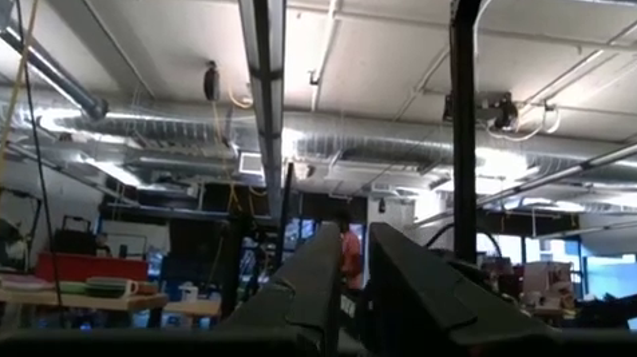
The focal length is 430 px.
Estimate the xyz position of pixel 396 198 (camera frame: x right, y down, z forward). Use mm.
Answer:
(1025, 262, 5702)

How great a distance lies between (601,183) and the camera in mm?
4843

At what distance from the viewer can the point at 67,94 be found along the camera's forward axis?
167.96 inches

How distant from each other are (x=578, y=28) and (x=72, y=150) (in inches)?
220.59

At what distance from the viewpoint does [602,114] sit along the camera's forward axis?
13.703 ft

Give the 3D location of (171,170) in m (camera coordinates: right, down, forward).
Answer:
(-1.920, -0.106, 5.695)

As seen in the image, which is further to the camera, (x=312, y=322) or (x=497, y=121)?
(x=497, y=121)

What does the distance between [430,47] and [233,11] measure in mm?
1586

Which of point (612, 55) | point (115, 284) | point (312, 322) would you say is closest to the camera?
point (312, 322)

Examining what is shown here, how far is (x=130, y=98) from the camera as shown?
4880mm

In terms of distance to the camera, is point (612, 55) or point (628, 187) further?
point (628, 187)

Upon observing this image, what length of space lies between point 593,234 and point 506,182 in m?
1.29

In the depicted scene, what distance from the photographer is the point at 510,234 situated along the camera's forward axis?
5.35 metres

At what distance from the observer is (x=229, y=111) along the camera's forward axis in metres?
4.71

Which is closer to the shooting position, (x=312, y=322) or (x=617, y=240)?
(x=312, y=322)

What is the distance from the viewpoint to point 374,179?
5.59m

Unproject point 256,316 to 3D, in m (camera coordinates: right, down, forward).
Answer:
(-0.009, 0.020, 0.062)

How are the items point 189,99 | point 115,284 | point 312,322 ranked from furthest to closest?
point 189,99 > point 115,284 > point 312,322

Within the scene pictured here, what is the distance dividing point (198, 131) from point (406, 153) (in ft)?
7.72

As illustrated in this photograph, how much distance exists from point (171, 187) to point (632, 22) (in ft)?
17.11

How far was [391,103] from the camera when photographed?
177.53 inches

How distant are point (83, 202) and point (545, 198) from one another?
19.466ft

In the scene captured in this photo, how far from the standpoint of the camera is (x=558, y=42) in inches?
127.42
